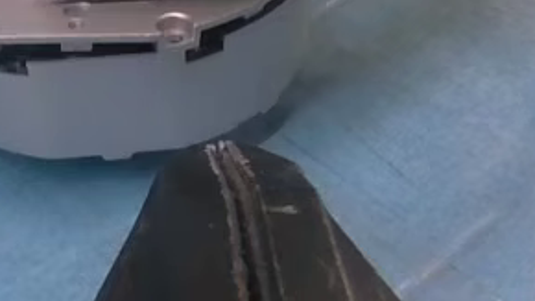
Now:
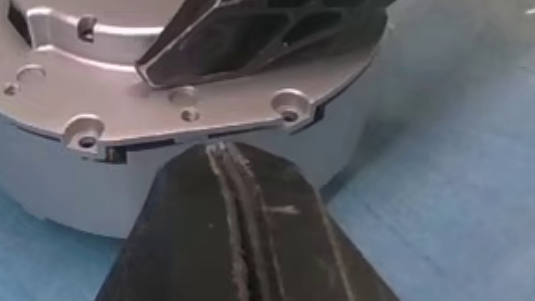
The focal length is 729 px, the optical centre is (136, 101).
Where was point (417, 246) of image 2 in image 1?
[383, 154]
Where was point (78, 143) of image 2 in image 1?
moved
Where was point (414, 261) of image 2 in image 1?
[378, 166]
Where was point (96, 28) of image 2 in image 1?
moved
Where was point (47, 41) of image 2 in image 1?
moved
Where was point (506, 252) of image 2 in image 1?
[463, 161]
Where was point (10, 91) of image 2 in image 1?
moved
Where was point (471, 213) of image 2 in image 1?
[434, 129]
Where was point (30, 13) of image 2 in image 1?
moved
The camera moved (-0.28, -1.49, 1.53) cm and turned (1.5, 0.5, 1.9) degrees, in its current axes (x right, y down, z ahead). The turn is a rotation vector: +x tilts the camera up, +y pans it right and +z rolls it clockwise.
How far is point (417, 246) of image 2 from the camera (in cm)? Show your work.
Match in image 1: (383, 154)
Lens distortion: small
With the camera's turn undone = (383, 154) rotated by (-1.5, -0.5, -1.9) degrees = (378, 165)
Disparity in y = 165 − 246 = -81 px
Pixels from centre = 165 − 101 = 64 px
Depth = (focal length × move down − pixels from centre × move ahead) ÷ disparity = (729 × (-1.49) − 64 × 1.53) ÷ (-81) = (-1086.21 − 97.92) ÷ (-81) = -1184.13 ÷ (-81) = 14.6 cm
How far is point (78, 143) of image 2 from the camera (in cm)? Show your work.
Match in image 1: it moved, so can't triangulate
Depth ≈ 11.7 cm
